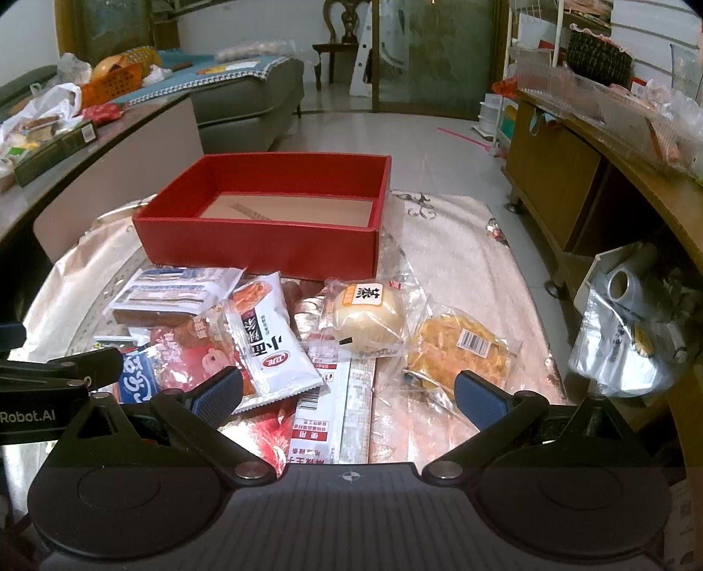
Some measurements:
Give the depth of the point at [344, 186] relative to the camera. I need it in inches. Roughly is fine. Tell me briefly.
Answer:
The camera is separated from the point at [344, 186] by 17 inches.
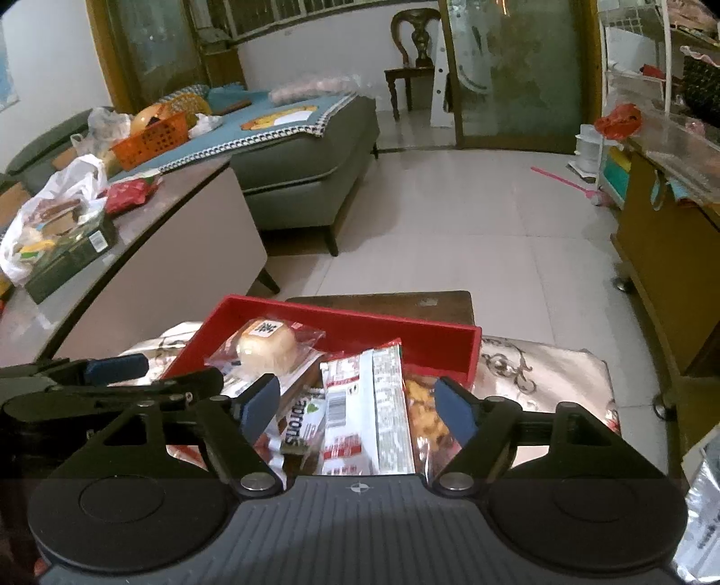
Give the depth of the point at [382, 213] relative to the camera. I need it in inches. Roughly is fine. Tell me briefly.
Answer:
The camera is separated from the point at [382, 213] by 45 inches.
